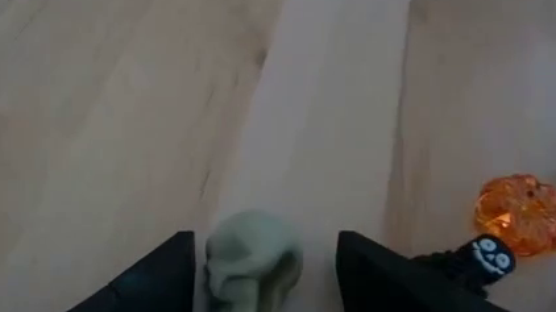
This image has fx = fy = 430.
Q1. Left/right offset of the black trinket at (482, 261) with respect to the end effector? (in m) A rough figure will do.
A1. 0.05 m right

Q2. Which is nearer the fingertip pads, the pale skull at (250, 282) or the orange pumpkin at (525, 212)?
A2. The pale skull

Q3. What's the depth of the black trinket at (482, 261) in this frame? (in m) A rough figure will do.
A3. 0.10 m

